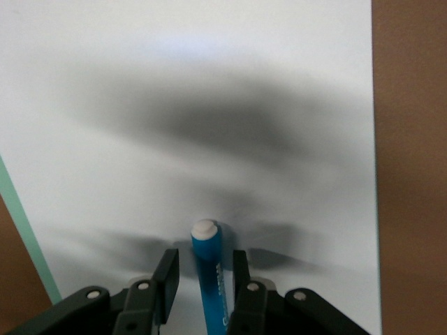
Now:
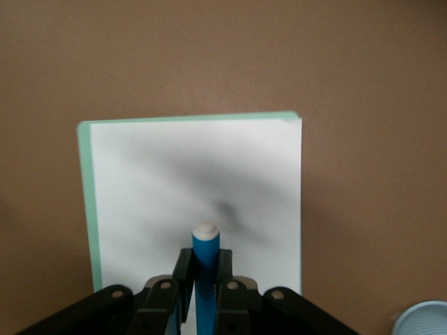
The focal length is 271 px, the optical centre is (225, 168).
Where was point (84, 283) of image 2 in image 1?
[25, 276]
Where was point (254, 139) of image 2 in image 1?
out of view
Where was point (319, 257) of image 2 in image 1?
[411, 189]
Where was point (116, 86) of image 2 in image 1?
out of view
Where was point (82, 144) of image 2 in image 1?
out of view
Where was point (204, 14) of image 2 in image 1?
out of view
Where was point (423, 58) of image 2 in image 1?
out of view
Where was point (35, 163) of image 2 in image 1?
out of view
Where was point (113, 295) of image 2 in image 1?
on the gripper
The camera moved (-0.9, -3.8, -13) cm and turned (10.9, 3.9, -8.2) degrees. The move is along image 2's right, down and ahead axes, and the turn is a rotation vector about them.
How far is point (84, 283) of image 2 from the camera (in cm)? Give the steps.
Same point in image 1: (25, 276)
Lens distortion: small
Without the rotation = (25, 276) rotated by (-10.9, -3.9, 8.2) degrees = (-46, 313)
Shift in x = -46 - 84 = -130 px
Pixels from centre = -46 - 225 = -271 px
Depth = (focal length * move right - pixels from centre * move ahead) / shift = (271 * (-0.9) - (-271) * (-13)) / (-130) = (-243.9 - 3523) / (-130) = -3766.9 / (-130) = 29.0 cm
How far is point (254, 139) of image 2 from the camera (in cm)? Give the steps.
Same point in image 1: out of view, so can't triangulate
Depth ~ 26.7 cm
